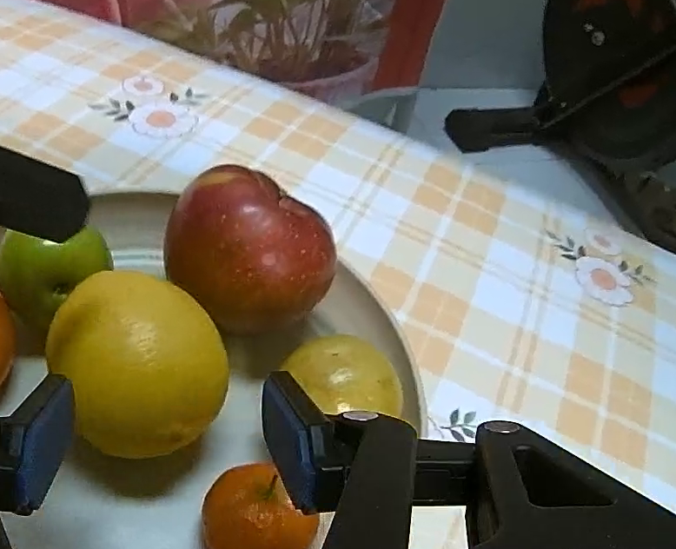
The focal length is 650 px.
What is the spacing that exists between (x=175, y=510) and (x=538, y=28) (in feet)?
4.82

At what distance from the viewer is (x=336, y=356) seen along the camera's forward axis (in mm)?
209

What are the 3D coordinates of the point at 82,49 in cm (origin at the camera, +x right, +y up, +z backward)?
(-17.0, 15.5, -39.9)

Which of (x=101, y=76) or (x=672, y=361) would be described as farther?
(x=101, y=76)

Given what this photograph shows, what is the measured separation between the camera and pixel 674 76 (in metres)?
1.02

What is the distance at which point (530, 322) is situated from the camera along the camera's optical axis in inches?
12.10

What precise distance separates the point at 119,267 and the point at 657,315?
28.3 cm

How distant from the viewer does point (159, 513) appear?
0.20 m

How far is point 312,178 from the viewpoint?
348 mm

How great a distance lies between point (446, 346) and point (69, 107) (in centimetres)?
25.1

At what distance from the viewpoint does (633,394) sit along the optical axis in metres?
0.29

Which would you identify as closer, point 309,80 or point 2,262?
point 2,262

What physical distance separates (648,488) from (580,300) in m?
0.11

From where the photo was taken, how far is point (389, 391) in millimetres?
208

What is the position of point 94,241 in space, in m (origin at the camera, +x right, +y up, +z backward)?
(-0.088, 0.012, -0.223)

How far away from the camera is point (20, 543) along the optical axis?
17.9 centimetres

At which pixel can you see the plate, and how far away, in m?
(372, 313), 0.256 m

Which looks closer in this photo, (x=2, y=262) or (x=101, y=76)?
(x=2, y=262)
